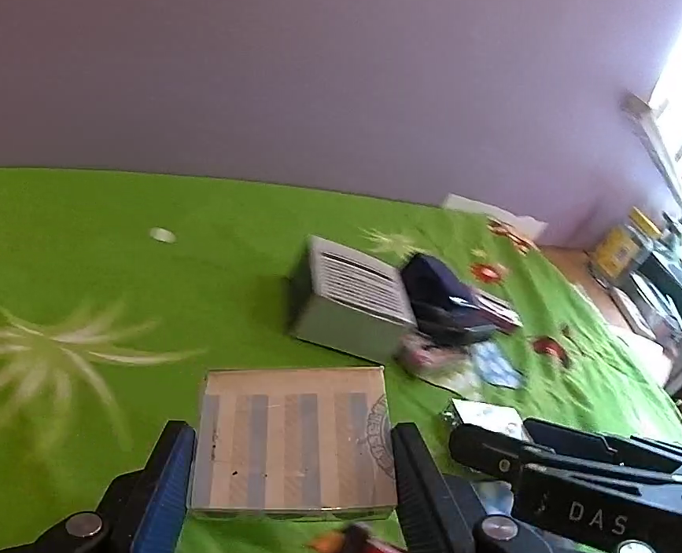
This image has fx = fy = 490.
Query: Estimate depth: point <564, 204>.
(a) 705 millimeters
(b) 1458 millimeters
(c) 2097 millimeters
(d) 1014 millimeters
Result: a
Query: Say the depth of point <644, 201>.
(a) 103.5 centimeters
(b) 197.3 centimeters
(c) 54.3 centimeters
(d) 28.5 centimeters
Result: a
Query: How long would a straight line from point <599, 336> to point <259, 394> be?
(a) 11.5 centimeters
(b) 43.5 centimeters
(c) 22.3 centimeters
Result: b
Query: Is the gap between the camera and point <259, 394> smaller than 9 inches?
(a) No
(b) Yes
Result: b
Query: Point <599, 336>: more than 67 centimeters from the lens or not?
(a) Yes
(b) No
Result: b
